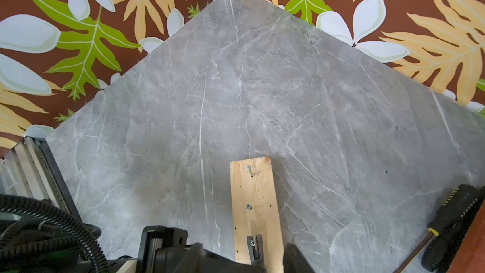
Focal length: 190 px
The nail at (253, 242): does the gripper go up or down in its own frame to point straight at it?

down

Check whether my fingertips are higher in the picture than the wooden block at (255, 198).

no

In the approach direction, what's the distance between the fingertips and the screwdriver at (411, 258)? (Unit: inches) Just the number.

5.4

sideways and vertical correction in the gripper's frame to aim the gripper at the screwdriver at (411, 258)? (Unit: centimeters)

26.6 to the right, then 19.9 down

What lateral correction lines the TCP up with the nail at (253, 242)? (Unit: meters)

0.016 to the right

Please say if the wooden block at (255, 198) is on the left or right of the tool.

right

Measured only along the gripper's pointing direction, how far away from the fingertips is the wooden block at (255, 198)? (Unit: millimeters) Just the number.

198

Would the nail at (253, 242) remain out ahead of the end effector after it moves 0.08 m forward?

yes

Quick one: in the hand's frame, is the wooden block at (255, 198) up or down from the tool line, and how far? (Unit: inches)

5.6 down

